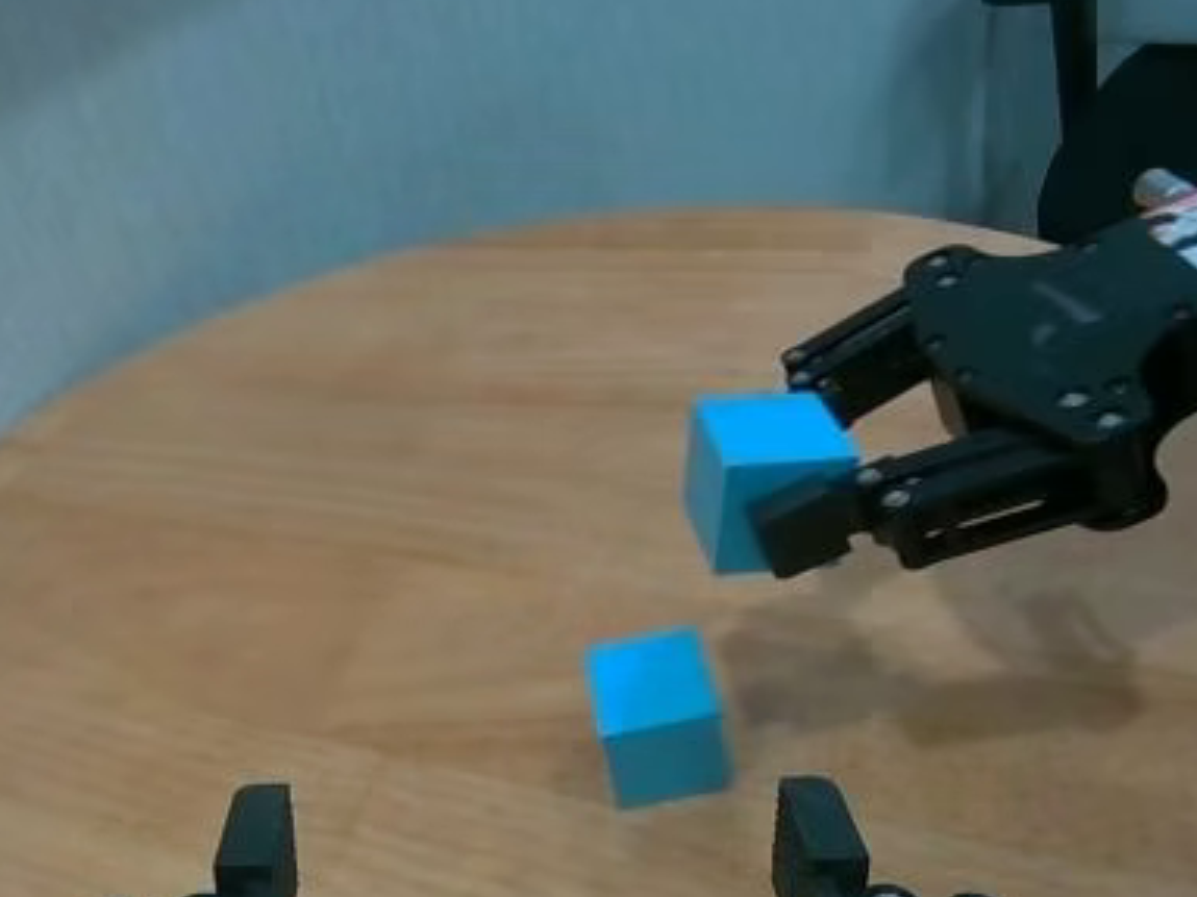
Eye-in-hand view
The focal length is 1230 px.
the light blue block at [654, 704] z distance from camera - 12 inches
the light blue block at [654, 704] width - 1 inch
